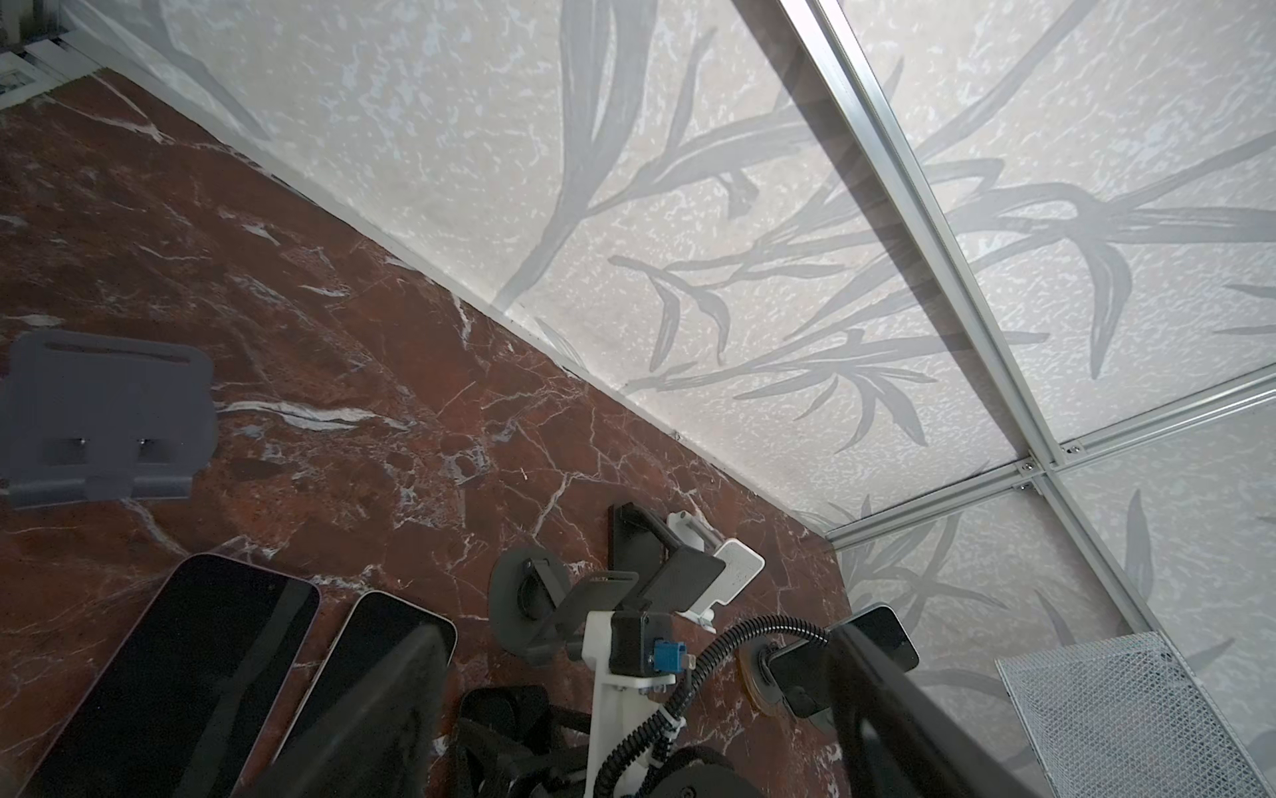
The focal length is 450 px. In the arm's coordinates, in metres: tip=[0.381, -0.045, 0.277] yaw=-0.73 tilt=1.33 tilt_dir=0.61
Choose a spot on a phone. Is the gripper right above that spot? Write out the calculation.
Phone: pixel (161, 729)
Where the gripper would land: (274, 784)
Offset right in the image ~ -0.056 m
Offset up in the image ~ 0.014 m
Image right, in the arm's axes = (cos(yaw), sin(yaw)) = (cos(-0.73), sin(-0.73)) = (0.745, -0.667)
Image up, in the arm's axes = (-sin(yaw), cos(yaw)) = (0.667, 0.745)
Move = offset right * image right + offset up * image up = -0.056 * (0.745, -0.667) + 0.014 * (0.667, 0.745) = (-0.032, 0.048) m
Target = tip + move = (0.381, -0.045) + (-0.032, 0.048) = (0.349, 0.003) m
Distance to move = sqrt((-0.032)**2 + 0.048**2) = 0.058 m
Lined up (within 0.02 m)? 0.058 >= 0.02, so no
